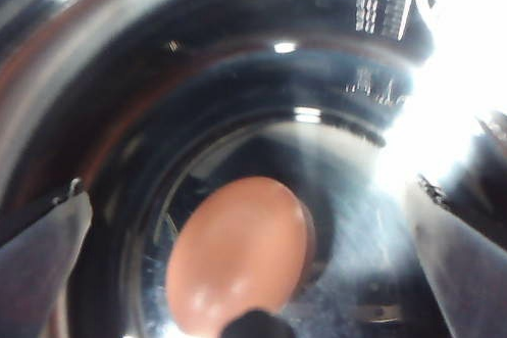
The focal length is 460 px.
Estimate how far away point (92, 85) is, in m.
0.169
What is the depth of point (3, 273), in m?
0.090
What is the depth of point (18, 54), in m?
0.149
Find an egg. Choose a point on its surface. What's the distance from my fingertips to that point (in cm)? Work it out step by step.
Where the fingertips would meet: at (249, 192), depth ≈ 13.4 cm
Egg: at (238, 259), depth ≈ 14.1 cm
Ahead = object depth - fingertip depth = 14.1 - 13.4 = 0.7 cm
Right of the fingertips ≈ -0.3 cm
Down from the fingertips ≈ 2.2 cm
Straight-line distance = sqrt(ahead^2 + right^2 + down^2) = sqrt(0.7^2 + (-0.3)^2 + 2.2^2) = 2.3 cm
